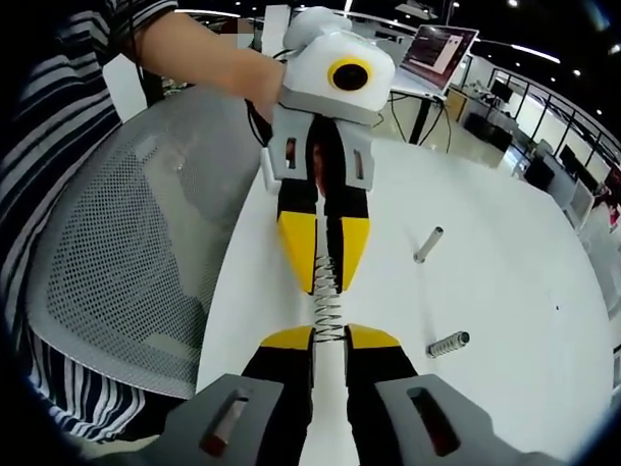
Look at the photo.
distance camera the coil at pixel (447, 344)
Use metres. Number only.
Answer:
0.15
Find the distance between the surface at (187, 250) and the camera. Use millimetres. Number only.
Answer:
229
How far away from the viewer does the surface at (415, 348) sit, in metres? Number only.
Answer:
0.18
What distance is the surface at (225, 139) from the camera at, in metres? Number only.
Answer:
0.32
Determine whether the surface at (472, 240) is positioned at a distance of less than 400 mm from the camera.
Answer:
yes
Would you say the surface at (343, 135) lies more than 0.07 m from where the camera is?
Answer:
yes
